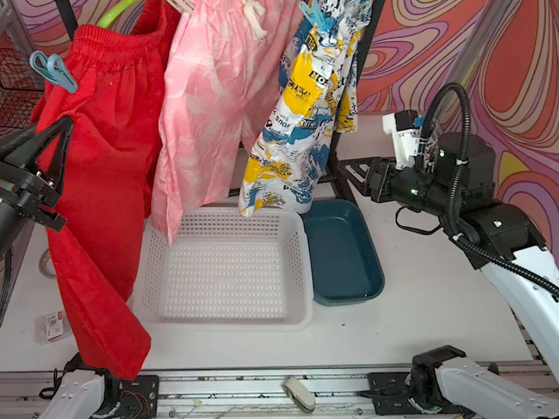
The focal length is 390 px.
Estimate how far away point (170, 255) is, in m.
0.921
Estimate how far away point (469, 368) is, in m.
0.612
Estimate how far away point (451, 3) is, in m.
0.992
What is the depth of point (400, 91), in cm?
120.6
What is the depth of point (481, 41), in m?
1.034
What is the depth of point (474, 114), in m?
1.084
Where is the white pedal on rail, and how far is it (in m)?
(292, 388), 0.740 m
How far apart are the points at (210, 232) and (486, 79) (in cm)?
82.7
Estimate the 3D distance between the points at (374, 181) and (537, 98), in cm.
53.1
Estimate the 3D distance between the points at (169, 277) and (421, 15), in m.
0.908
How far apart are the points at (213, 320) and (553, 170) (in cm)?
76.8
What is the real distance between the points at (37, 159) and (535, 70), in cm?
99.5
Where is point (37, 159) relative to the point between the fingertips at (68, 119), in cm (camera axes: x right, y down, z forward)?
-0.8, 4.0, -4.6
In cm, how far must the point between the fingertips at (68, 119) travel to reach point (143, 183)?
30.5
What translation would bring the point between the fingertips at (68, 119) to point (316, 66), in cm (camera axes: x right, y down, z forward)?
29.0, -9.4, 17.6
